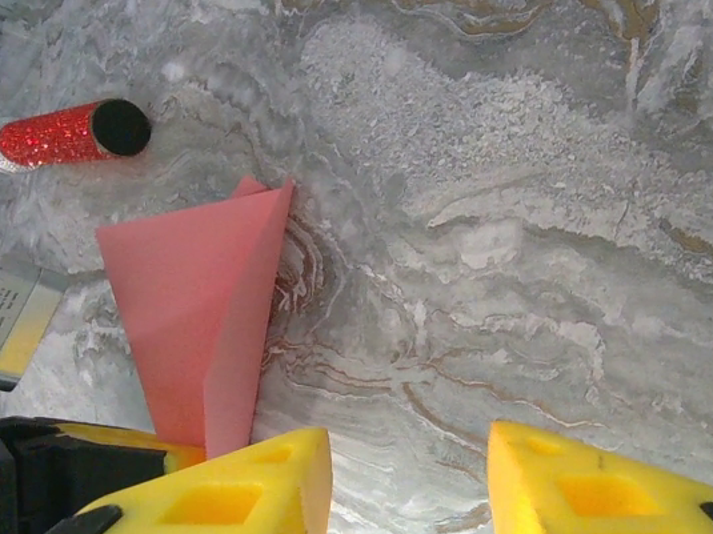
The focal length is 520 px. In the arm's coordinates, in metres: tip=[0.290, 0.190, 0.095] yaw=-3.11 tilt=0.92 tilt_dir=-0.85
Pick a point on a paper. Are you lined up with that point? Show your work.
Paper: at (191, 272)
Going straight down, the gripper lands at: (582, 415)
Gap right in the image ~ -0.171 m
Gap up in the image ~ 0.061 m
Image right, in the arm's axes = (cos(yaw), sin(yaw)) = (cos(-3.11), sin(-3.11)) = (-1.000, -0.032)
Image up, in the arm's axes = (-sin(yaw), cos(yaw)) = (0.032, -1.000)
Move = gap right * image right + gap up * image up = -0.171 * (-1.000, -0.032) + 0.061 * (0.032, -1.000) = (0.173, -0.056) m
New position = tip + move = (0.290, 0.190) + (0.173, -0.056) = (0.463, 0.134) m
Distance to move = sqrt(0.173**2 + (-0.056)**2) = 0.182 m
Lined up (within 0.02 m)? 0.182 >= 0.02, so no
